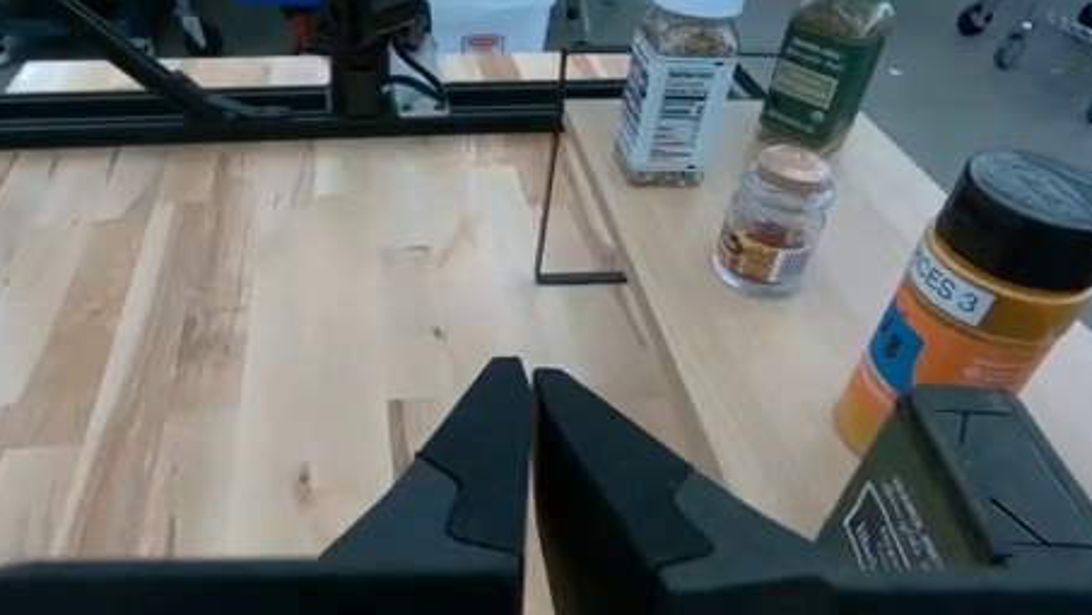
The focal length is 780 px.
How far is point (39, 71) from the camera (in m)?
0.819
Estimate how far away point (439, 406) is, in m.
0.492
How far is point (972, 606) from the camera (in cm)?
3.5
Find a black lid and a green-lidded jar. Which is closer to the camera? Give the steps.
Black lid: at (1040, 220), depth ≈ 21.3 cm
Green-lidded jar: at (842, 18), depth ≈ 41.2 cm
Depths: 21.3 < 41.2
Closer to the camera: black lid
